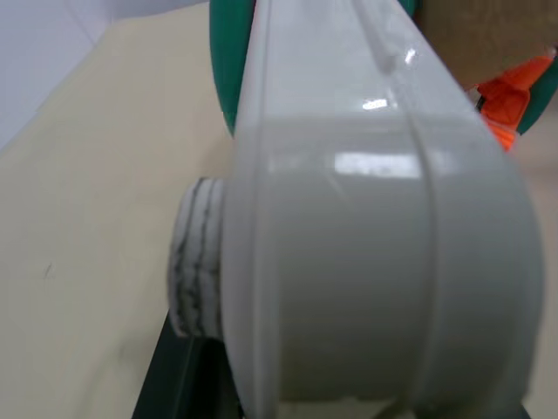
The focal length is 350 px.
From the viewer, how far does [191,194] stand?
66 mm

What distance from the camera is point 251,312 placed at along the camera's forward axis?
6.2cm

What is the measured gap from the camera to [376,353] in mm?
61

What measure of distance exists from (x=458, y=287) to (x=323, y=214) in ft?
0.088

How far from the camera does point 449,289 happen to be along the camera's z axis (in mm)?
59

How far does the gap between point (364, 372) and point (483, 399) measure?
22 millimetres

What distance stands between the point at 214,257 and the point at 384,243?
0.099 ft

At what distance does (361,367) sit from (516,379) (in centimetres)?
2.9

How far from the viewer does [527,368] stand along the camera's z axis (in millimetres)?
73

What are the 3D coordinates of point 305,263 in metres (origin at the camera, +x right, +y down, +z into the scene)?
(0.005, 0.009, 0.059)

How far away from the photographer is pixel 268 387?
0.210 feet

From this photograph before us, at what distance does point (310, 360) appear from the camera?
61 millimetres

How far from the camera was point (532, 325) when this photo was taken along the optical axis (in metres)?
0.067

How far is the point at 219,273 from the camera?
6.4cm

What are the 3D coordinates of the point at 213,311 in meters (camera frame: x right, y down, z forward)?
(-0.013, 0.019, 0.066)

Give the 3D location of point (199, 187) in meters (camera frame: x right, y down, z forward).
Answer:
(-0.015, -0.005, 0.066)

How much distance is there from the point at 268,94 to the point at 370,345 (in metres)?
0.050

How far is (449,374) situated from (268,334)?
0.033 metres
